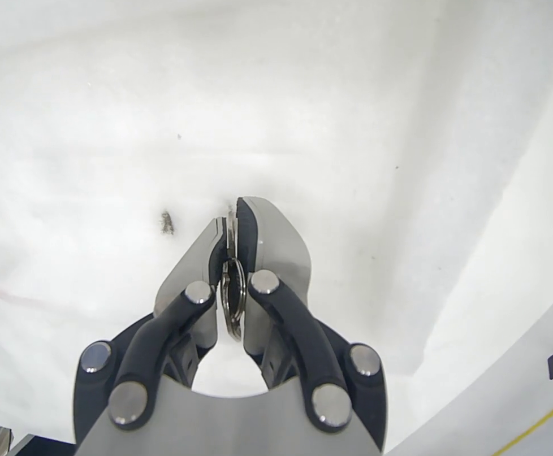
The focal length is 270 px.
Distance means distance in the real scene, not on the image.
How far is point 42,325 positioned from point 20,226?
0.111 metres

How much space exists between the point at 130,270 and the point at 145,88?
0.143 m

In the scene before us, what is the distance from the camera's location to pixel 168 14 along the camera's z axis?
0.132m

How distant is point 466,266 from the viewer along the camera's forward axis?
25.7 centimetres

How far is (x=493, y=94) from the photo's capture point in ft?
0.611

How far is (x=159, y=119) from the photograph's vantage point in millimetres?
154

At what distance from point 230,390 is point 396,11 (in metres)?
0.367

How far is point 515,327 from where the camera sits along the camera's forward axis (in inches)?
12.24

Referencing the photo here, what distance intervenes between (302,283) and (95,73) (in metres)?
0.165

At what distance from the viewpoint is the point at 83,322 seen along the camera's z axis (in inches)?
9.11

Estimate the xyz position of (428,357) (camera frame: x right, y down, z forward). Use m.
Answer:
(0.165, 0.143, 0.315)

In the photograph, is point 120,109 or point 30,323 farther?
point 30,323

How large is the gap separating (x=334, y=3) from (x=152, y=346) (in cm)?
18.6

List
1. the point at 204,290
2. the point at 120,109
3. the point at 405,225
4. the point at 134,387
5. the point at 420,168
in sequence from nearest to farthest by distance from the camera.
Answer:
the point at 134,387, the point at 204,290, the point at 120,109, the point at 420,168, the point at 405,225

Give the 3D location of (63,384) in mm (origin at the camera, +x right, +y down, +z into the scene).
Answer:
(-240, 179, 269)

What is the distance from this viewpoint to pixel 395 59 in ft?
0.538

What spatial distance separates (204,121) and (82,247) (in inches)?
5.60

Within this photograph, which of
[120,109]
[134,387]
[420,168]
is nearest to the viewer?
[134,387]

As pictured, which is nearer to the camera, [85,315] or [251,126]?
[251,126]

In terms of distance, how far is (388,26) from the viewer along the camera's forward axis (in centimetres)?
15.6

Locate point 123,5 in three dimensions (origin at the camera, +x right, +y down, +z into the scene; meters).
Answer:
(-0.083, -0.122, 0.128)

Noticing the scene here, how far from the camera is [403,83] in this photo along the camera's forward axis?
0.558ft
